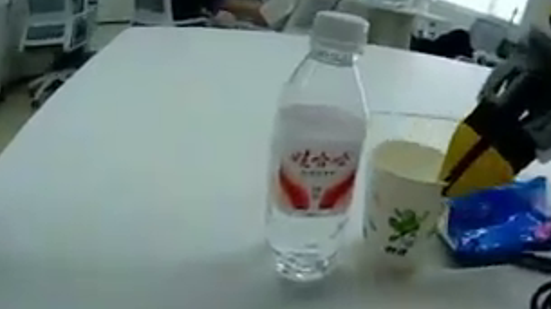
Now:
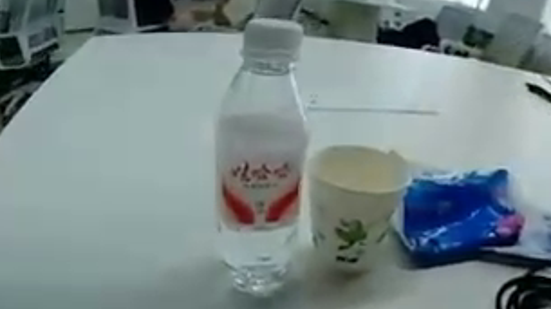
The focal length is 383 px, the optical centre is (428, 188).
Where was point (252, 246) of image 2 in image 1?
[301, 233]
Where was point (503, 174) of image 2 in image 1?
[542, 181]
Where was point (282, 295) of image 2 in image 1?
[324, 285]
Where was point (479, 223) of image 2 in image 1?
[518, 227]
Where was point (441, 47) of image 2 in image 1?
[475, 59]
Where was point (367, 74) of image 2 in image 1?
[405, 80]
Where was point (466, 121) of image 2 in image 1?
hidden
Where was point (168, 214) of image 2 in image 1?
[211, 199]
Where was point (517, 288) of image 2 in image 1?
out of view
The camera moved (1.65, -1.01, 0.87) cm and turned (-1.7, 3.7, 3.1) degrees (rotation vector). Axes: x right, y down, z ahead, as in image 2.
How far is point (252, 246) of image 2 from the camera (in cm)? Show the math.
Match in image 1: (301, 233)
Lens distortion: too large to triangulate
Depth ≈ 21.9 cm
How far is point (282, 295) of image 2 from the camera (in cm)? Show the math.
Match in image 1: (324, 285)
Lens distortion: too large to triangulate
Depth ≈ 25.1 cm
